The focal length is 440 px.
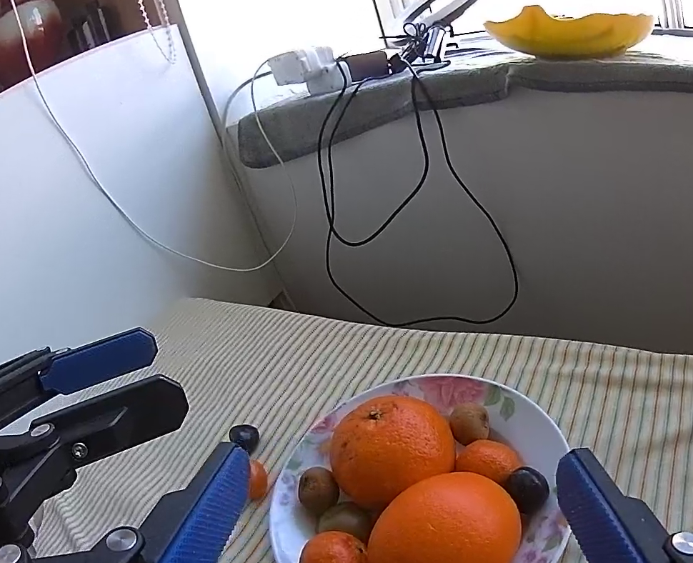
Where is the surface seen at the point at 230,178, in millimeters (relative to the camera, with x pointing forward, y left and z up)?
(710, 195, 173)

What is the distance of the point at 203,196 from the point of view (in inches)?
26.37

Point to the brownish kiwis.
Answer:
[319,487]

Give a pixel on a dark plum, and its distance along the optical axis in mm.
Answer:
(528,489), 192 mm

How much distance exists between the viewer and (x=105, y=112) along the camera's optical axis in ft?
1.687

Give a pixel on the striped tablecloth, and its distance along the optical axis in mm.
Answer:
(684, 425), 209 mm

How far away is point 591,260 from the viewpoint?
1.483 ft

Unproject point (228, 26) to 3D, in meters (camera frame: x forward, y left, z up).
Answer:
(0.647, 0.210, 0.439)

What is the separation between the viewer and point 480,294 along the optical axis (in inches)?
22.38

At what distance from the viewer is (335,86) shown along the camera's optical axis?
22.08 inches

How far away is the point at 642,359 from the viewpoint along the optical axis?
26.6cm

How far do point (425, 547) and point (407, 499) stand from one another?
0.028m

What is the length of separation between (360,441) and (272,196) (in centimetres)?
51.2

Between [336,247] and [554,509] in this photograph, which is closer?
[554,509]

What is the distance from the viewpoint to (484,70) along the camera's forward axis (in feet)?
1.341

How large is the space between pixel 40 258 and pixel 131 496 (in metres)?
0.326

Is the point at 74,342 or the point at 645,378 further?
the point at 74,342

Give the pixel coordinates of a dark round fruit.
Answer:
[246, 436]

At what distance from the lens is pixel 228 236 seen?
2.343 ft

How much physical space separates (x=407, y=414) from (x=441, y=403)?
0.055m

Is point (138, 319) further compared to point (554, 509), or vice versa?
point (138, 319)

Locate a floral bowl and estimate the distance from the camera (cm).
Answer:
(530, 414), 24.0 cm
